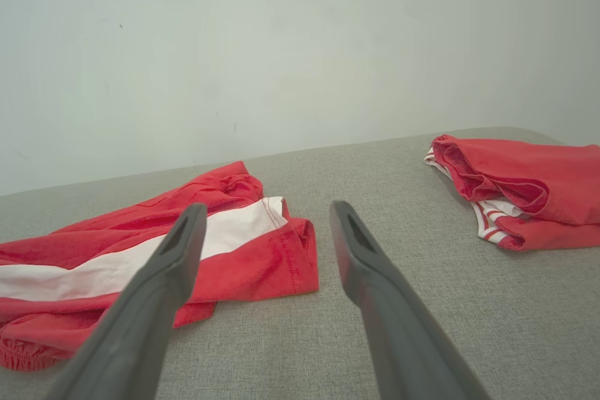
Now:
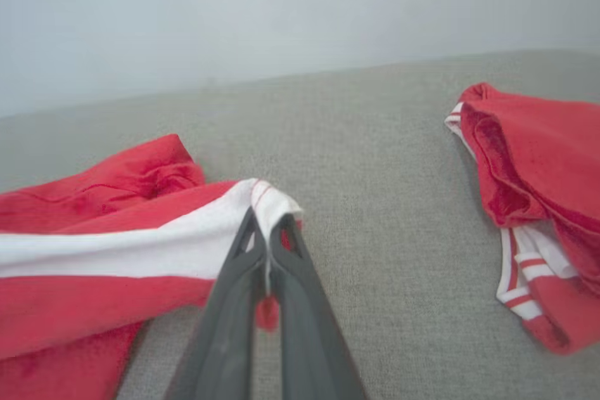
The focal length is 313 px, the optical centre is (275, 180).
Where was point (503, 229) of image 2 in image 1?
[472, 202]
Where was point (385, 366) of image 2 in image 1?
[417, 276]
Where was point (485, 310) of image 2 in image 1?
[473, 243]
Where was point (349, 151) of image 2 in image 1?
[364, 179]
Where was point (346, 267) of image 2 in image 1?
[378, 232]
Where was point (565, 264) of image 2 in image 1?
[512, 207]
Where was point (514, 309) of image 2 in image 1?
[490, 238]
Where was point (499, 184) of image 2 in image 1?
[464, 178]
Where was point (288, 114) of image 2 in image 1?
[316, 164]
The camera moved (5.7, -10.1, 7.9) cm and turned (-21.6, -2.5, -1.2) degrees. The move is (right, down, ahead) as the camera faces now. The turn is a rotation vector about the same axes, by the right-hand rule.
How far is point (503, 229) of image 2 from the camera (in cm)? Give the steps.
Same point in image 1: (472, 202)
Lens distortion: small
Corrected for the turn = (472, 202) rotated by (21.6, 2.5, 1.2) degrees = (502, 84)
Parallax in y = 84 - 229 = -145 px
Pixels from centre = 84 - 180 = -96 px
Depth = (focal length * move down - pixels from centre * move ahead) / parallax = (313 * (-10.1) - (-96) * 7.9) / (-145) = (-3161.3 - (-758.4)) / (-145) = -2402.9 / (-145) = 16.6 cm
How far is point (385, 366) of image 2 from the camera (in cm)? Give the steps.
Same point in image 1: (417, 276)
Lens distortion: small
Corrected for the turn = (417, 276) rotated by (21.6, 2.5, 1.2) degrees = (427, 159)
Parallax in y = 159 - 366 = -207 px
Pixels from centre = 159 - 180 = -21 px
Depth = (focal length * move down - pixels from centre * move ahead) / parallax = (313 * (-10.1) - (-21) * 7.9) / (-207) = (-3161.3 - (-165.9)) / (-207) = -2995.4 / (-207) = 14.5 cm
